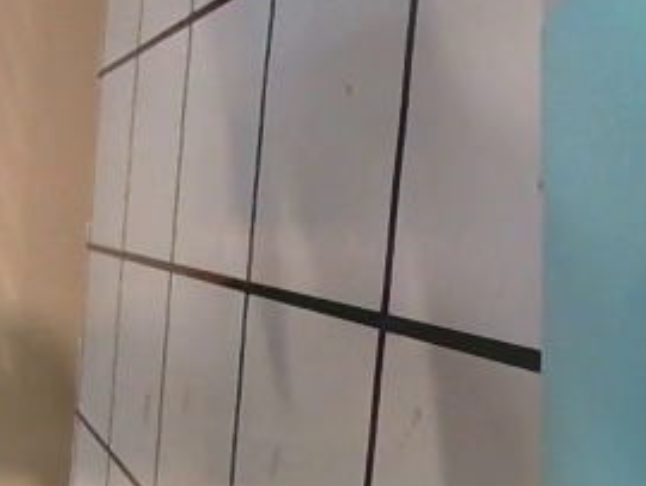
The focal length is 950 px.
Operator: Can you tell how far the spot at (68,288) is from the camera?
Robot: about 67.8 centimeters
Operator: The spot at (405,61) or the spot at (589,384), which one's closer?
Robot: the spot at (589,384)
Operator: Distance, the spot at (465,231) to the spot at (68,288)?
Robot: about 53.0 centimeters
Operator: Tell me which of the spot at (44,142) and the spot at (570,434) is more distant from the lens.
Robot: the spot at (44,142)
Operator: the spot at (312,140) or the spot at (465,231) nearer to camera
Robot: the spot at (465,231)
Operator: Distance from the spot at (405,61) to the spot at (589,384)?
Robot: about 10.1 centimeters
